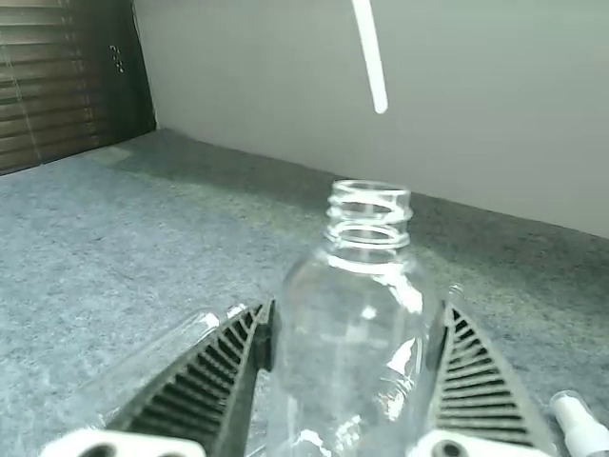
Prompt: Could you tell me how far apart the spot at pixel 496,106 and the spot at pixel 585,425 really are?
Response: 30.2 centimeters

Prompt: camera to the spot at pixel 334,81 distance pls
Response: 51.1 centimeters

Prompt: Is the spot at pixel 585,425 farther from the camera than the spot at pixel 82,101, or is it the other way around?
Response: The spot at pixel 82,101

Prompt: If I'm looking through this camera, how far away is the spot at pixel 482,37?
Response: 40.7 centimeters

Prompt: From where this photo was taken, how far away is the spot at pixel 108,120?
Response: 66.9 centimeters

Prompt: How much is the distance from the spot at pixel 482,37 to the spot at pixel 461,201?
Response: 16.5 centimeters

